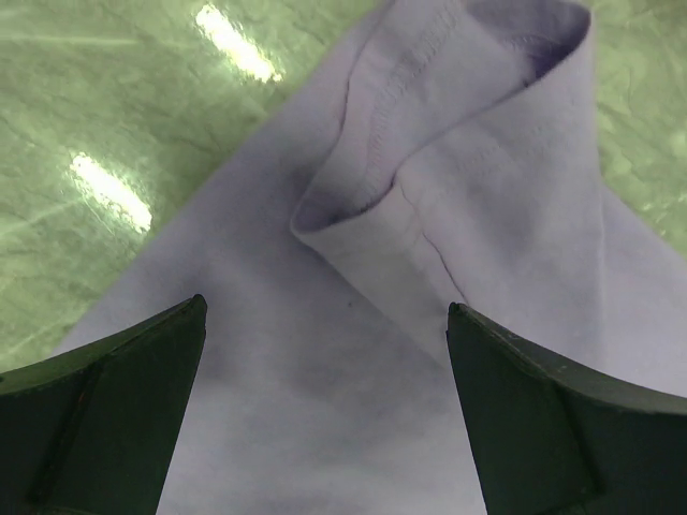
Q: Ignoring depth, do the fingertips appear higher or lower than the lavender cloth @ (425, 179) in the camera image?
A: lower
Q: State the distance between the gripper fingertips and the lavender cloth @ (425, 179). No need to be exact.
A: 6 cm
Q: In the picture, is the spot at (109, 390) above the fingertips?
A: no
